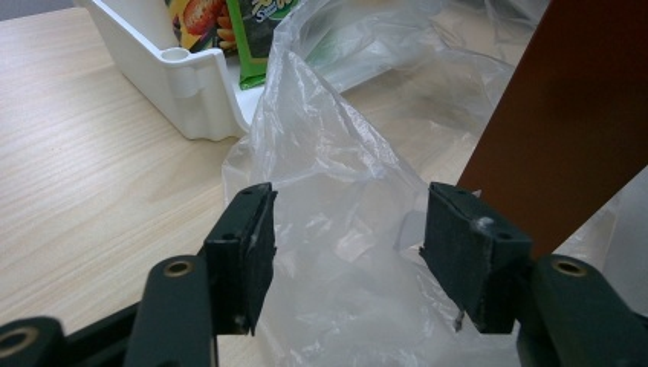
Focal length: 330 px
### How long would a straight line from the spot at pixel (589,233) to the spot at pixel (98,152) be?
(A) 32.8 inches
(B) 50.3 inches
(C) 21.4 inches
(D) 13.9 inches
(D) 13.9 inches

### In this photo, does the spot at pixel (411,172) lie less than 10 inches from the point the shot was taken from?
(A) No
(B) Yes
(B) Yes

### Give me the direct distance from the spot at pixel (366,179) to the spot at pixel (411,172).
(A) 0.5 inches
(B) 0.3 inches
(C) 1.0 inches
(C) 1.0 inches

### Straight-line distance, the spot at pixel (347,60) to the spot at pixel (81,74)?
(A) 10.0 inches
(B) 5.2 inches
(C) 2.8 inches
(A) 10.0 inches

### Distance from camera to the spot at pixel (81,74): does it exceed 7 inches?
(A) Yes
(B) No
(A) Yes

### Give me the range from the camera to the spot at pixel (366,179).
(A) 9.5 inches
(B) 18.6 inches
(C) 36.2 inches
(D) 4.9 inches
(D) 4.9 inches

